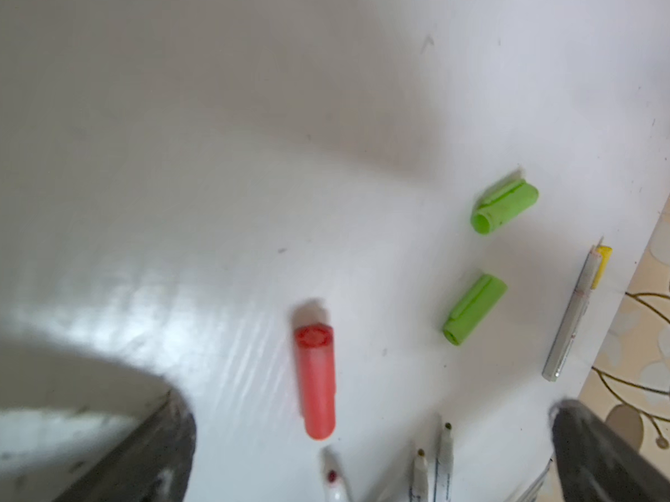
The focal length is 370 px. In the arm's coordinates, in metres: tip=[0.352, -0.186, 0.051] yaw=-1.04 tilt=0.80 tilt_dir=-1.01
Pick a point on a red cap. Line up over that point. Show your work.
Red cap: at (314, 338)
Where the gripper would land: (312, 360)
Gap right in the picture ~ 0.003 m
Gap up in the picture ~ 0.005 m
Picture right, in the arm's axes = (cos(yaw), sin(yaw)) = (cos(-1.04), sin(-1.04)) = (0.506, -0.862)
Picture up, in the arm's axes = (-sin(yaw), cos(yaw)) = (0.862, 0.506)
Move = gap right * picture right + gap up * picture up = 0.003 * (0.506, -0.862) + 0.005 * (0.862, 0.506) = (0.006, 0.000) m
New position = tip + move = (0.352, -0.186) + (0.006, 0.000) = (0.358, -0.186) m
Length of the move = sqrt(0.006**2 + 0.000**2) = 0.006 m
Lined up before the move (within 0.02 m)? 0.006 < 0.02, so yes
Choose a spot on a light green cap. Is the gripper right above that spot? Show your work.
Light green cap: at (473, 306)
Where the gripper would land: (312, 360)
Gap right in the picture ~ 0.094 m
Gap up in the picture ~ -0.033 m (as if seen from straight overhead; perspective puts the point's pixel above the landing spot)
Picture right, in the arm's axes = (cos(yaw), sin(yaw)) = (cos(-1.04), sin(-1.04)) = (0.506, -0.862)
Picture up, in the arm's axes = (-sin(yaw), cos(yaw)) = (0.862, 0.506)
Move = gap right * picture right + gap up * picture up = 0.094 * (0.506, -0.862) + (-0.033) * (0.862, 0.506) = (0.019, -0.098) m
New position = tip + move = (0.352, -0.186) + (0.019, -0.098) = (0.371, -0.284) m
Length of the move = sqrt(0.019**2 + (-0.098)**2) = 0.100 m
Lined up (within 0.02 m)? 0.100 >= 0.02, so no
